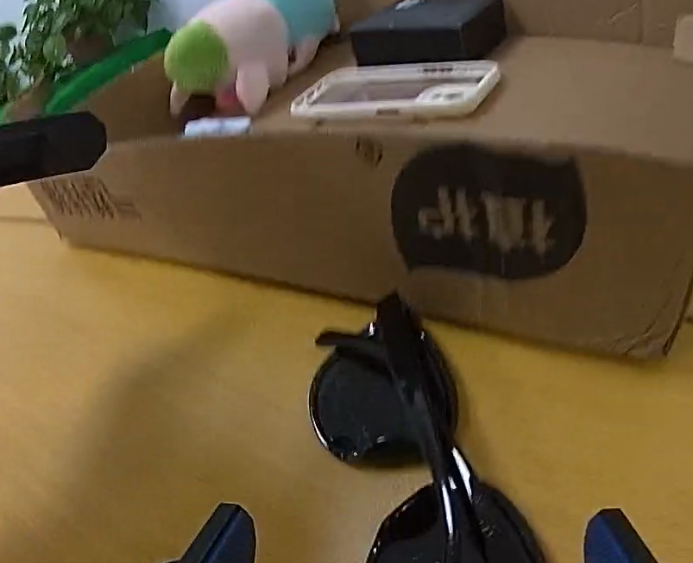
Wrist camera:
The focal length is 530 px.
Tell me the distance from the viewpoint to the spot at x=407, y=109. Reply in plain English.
The range from the camera to the spot at x=407, y=109 is 0.36 m.
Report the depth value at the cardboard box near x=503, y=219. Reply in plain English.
In camera coordinates, the cardboard box near x=503, y=219 has a depth of 0.17 m.
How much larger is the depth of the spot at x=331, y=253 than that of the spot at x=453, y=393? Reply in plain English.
Depth-wise, the spot at x=331, y=253 exceeds the spot at x=453, y=393 by 0.04 m.
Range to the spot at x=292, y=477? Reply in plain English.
From the lens, the spot at x=292, y=477 is about 0.19 m away.
